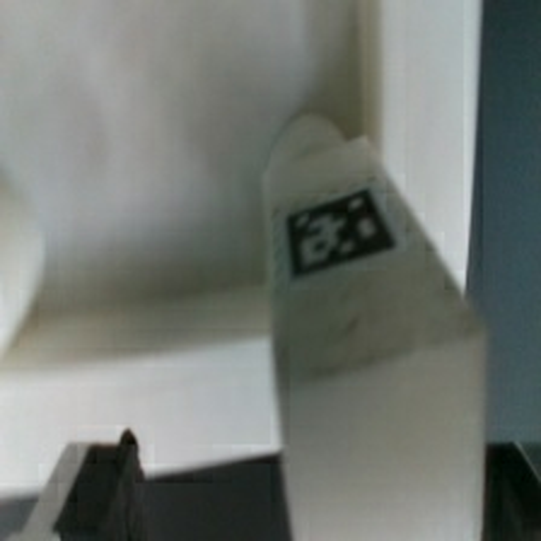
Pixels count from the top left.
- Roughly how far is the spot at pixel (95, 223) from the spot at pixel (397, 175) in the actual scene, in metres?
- approx. 0.103 metres
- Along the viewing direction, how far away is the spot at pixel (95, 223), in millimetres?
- approx. 136 millimetres
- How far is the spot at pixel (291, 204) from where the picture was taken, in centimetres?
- approx. 9.3 centimetres
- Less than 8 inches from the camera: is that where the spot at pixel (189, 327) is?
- yes
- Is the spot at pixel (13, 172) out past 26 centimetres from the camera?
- no
